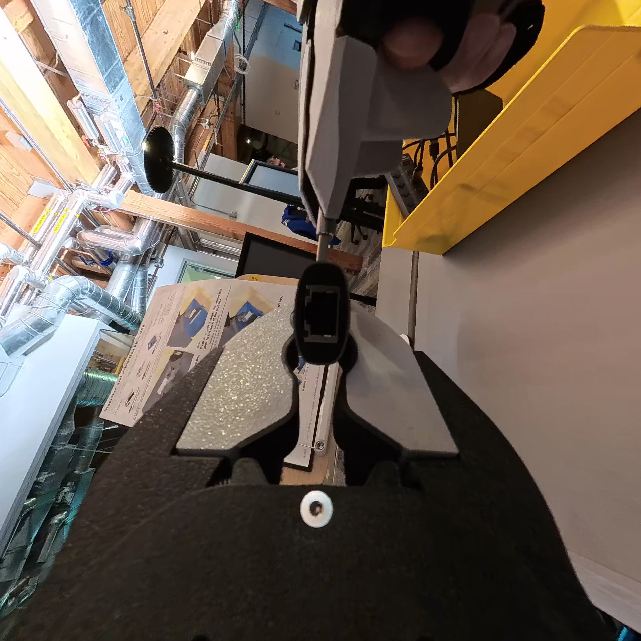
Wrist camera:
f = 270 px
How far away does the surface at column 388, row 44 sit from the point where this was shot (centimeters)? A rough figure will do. Approx. 10 cm.
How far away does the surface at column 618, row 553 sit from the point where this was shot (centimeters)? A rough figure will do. Approx. 17 cm.
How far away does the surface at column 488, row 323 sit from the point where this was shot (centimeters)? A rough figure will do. Approx. 32 cm.
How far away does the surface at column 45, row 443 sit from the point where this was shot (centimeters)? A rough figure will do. Approx. 211 cm.
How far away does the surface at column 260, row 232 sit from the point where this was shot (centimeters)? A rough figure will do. Approx. 306 cm.
